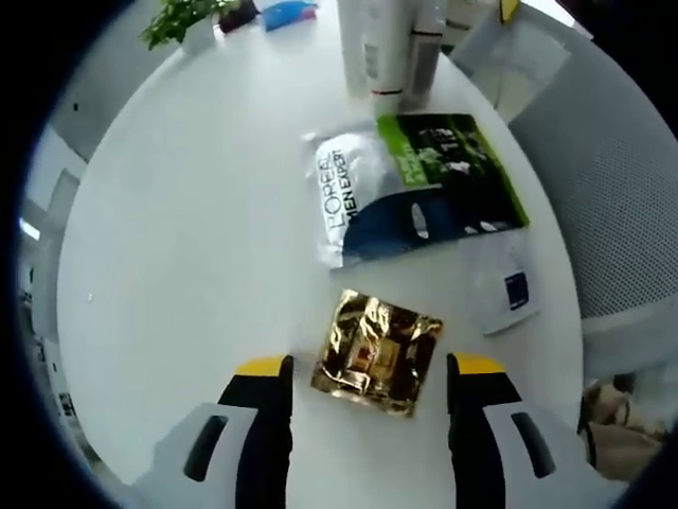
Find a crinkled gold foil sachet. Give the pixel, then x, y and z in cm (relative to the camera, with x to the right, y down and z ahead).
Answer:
[376, 352], at (0.9, 5.3, 12.2)

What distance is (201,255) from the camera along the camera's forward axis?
0.140 m

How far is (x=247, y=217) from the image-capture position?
0.478 feet

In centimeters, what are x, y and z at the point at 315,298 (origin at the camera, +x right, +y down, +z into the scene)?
(-2.8, 2.2, 13.1)

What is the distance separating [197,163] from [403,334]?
23.7cm

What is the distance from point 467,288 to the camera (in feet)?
0.424

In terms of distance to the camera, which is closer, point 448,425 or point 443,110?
point 448,425

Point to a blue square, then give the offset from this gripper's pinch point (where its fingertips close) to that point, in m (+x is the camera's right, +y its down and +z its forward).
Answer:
[509,288], offset (0.102, -0.032, 0.003)

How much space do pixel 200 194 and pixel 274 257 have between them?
0.339 feet

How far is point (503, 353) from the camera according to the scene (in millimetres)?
117

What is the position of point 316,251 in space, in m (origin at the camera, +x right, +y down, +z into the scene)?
(-0.028, -0.006, 0.137)

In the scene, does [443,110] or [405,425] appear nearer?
[405,425]

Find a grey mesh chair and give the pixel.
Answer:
(614,180)

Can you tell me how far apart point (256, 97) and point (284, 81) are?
0.039 meters

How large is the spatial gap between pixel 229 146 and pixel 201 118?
108mm

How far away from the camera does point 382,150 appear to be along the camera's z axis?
0.505ft

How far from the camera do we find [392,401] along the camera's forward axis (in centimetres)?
11.4

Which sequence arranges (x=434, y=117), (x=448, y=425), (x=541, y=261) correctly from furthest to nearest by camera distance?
1. (x=434, y=117)
2. (x=541, y=261)
3. (x=448, y=425)

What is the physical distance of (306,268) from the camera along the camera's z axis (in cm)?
13.5

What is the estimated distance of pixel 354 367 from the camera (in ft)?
0.394
